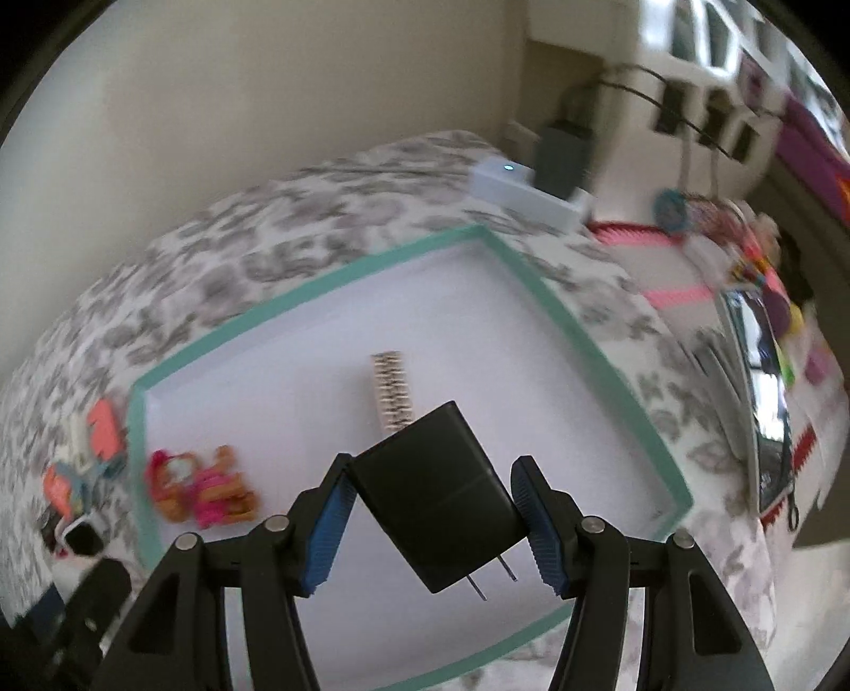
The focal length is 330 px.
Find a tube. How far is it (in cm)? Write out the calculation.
Pixel: (393, 391)
Endpoints: (374, 396), (409, 389)
Apparent size = sqrt((409 - 374)^2 + (396 - 389)^2) = 36 px
Physical size: about 1.8 cm
Distance = focal length * physical size / apparent size = 330 * 1.8 / 36 = 16.5 cm
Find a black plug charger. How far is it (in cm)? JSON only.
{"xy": [439, 495], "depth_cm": 9.6}
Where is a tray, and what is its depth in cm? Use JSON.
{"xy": [563, 314], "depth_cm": 19.7}
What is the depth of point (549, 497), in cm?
8.8
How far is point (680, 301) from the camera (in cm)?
23.8
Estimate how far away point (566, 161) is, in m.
0.208
